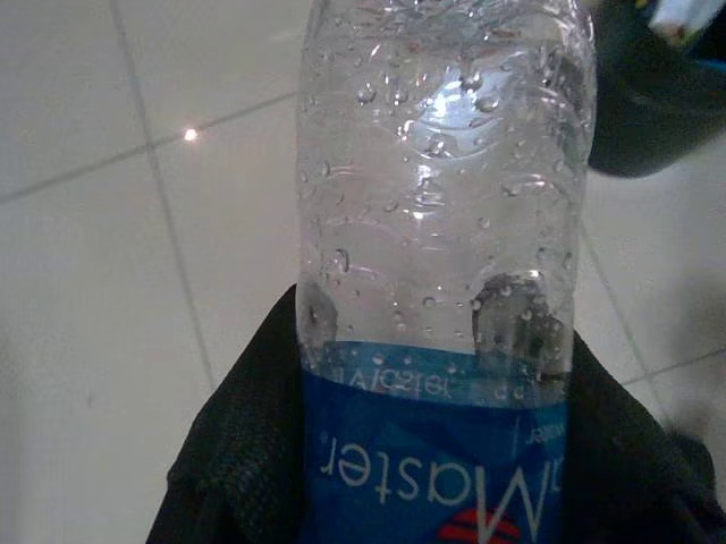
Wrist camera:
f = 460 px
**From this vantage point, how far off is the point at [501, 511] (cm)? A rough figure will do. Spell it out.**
six centimetres

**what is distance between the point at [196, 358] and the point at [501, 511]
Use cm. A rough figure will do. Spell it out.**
sixty-five centimetres

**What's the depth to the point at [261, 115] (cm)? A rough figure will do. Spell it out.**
seventy-one centimetres

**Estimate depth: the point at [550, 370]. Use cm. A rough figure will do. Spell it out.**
six centimetres

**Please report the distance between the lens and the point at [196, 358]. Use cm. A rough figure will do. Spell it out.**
sixty-five centimetres

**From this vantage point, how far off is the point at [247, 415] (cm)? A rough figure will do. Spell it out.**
six centimetres

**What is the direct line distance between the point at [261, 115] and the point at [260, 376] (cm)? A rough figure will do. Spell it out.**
seventy-one centimetres

